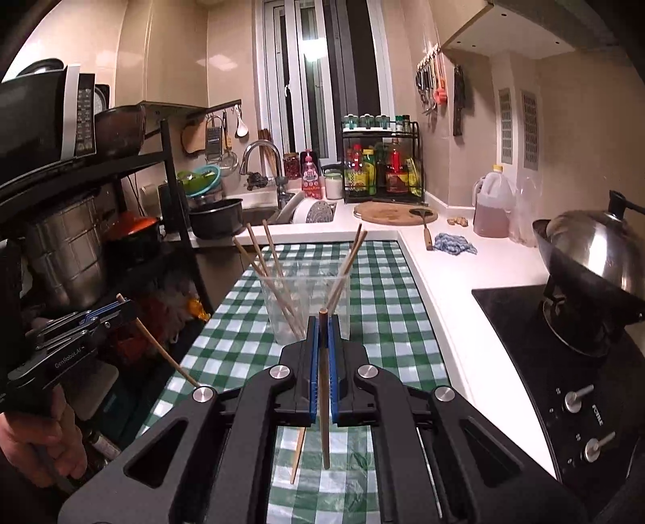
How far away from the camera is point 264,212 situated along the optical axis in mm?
1239

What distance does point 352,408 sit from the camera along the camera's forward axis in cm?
6.6

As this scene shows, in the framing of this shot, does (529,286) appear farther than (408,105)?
No

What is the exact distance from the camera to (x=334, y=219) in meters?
0.972

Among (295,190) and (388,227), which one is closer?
(388,227)

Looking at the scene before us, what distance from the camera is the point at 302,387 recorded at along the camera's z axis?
0.075m

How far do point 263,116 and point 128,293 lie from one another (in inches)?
47.34

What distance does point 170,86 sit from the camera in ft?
2.623

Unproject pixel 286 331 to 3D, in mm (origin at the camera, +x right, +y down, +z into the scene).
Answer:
(-66, 125, 439)

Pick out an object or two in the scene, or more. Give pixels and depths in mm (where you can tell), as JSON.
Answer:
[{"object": "sink", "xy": [262, 213], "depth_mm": 1225}, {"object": "white counter", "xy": [443, 274], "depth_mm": 525}, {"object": "lidded wok", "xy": [596, 250]}, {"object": "cup", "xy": [304, 302], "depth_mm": 397}, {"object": "cloth", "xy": [383, 322], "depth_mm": 482}, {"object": "round cutting board", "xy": [395, 212], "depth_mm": 944}]

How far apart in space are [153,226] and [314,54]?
1.273 metres

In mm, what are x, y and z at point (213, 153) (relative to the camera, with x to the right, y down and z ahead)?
(-654, -664, 1290)

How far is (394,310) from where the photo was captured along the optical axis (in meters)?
0.517

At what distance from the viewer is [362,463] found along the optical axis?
23.4cm

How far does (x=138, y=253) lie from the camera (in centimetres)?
69.7

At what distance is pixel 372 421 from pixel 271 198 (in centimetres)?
141.9

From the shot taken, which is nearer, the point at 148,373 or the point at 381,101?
the point at 148,373

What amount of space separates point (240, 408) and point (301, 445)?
0.933ft
